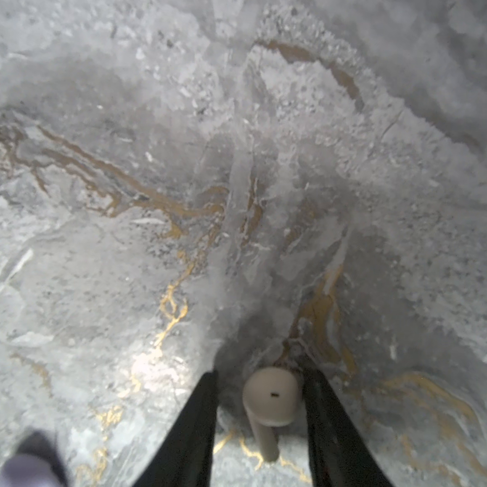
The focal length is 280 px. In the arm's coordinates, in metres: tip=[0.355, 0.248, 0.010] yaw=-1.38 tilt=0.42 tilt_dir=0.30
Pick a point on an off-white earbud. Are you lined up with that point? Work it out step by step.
Off-white earbud: at (271, 395)
Going straight down, the gripper lands at: (258, 388)
Offset right in the picture ≈ 0.004 m
Offset up in the picture ≈ -0.001 m
Picture right, in the arm's axes = (cos(yaw), sin(yaw)) = (cos(-1.38), sin(-1.38)) = (0.190, -0.982)
Picture up, in the arm's axes = (-sin(yaw), cos(yaw)) = (0.982, 0.190)
Move = offset right × picture right + offset up × picture up = 0.004 × (0.190, -0.982) + (-0.001) × (0.982, 0.190) = (0.000, -0.004) m
Target = tip + move = (0.355, 0.248) + (0.000, -0.004) = (0.355, 0.244) m
Distance to move = √(0.000² + (-0.004)²) = 0.004 m
Lined up (within 0.02 m)? 0.004 < 0.02, so yes
